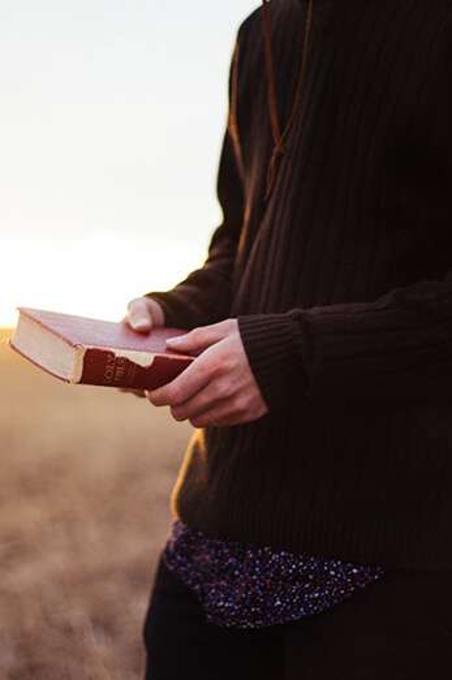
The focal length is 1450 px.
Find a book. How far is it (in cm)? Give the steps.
Pixel: (97, 351)
Edges: (13, 334), (186, 366)
Size in pixels = sqrt((186 - 13)**2 + (366 - 334)**2) = 176 px
Actual size ~ 16.7 cm
Depth = focal length * actual size / size in pixels = 1450 * 16.7 / 176 = 137.6 cm
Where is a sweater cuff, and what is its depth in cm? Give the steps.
Pixel: (275, 356)
Edges: (262, 314), (288, 401)
Size in pixels = sqrt((288 - 262)**2 + (401 - 314)**2) = 91 px
Actual size ~ 8.7 cm
Depth = focal length * actual size / size in pixels = 1450 * 8.7 / 91 = 138.6 cm
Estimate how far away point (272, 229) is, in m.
1.555
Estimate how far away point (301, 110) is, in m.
1.549
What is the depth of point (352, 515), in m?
1.461
